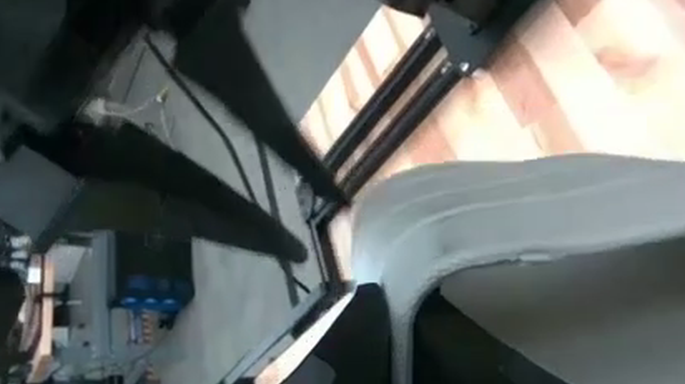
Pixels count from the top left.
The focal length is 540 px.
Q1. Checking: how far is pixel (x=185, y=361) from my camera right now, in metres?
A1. Roughly 3.402 m from the viewpoint.

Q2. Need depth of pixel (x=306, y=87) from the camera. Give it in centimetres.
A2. About 259.1 cm from the camera.

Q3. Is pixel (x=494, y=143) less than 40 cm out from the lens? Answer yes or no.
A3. no

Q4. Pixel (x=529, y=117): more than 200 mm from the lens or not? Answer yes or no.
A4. yes

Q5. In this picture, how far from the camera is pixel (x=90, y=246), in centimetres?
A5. About 361.1 cm.

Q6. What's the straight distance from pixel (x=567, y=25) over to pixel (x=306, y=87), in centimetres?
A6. Roughly 217.6 cm in a straight line.

